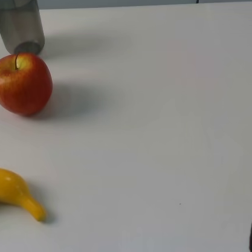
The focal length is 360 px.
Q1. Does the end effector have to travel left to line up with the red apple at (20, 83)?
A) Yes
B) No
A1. A) Yes

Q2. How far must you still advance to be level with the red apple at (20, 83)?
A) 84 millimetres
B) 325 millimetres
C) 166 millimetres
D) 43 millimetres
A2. B) 325 millimetres

